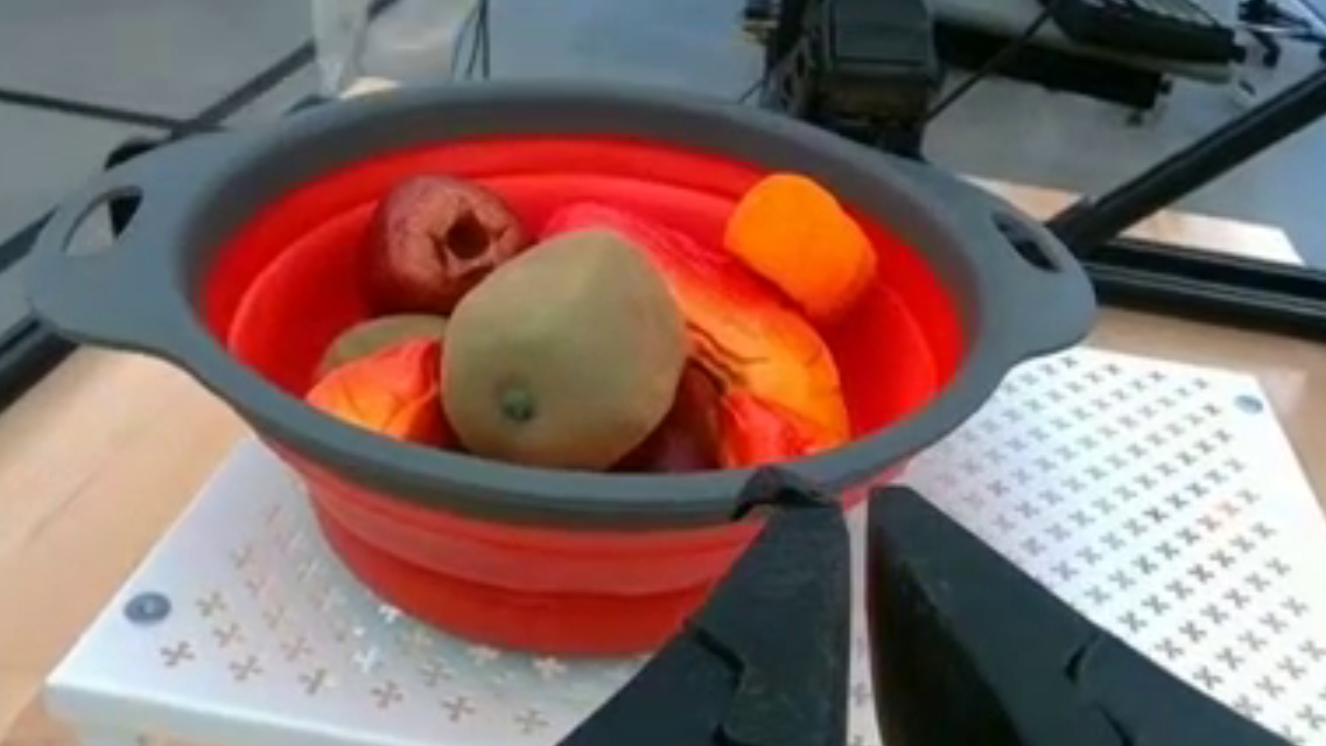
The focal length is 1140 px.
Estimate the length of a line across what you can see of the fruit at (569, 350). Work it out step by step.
Real size ≈ 5.3 cm
Edge pixels: (446, 350), (687, 350)
Size in pixels = 687 - 446 = 241 px
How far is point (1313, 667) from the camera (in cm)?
28.9
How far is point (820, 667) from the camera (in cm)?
7.0
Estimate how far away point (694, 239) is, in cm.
33.2
